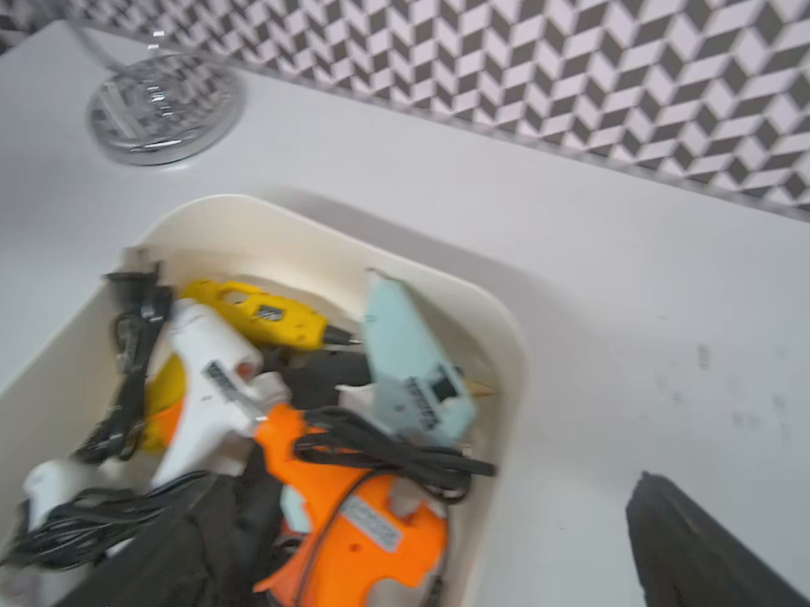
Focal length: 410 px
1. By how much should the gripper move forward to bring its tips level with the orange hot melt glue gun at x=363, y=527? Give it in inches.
2.0 inches.
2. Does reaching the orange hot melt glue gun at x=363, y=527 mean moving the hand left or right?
Left.
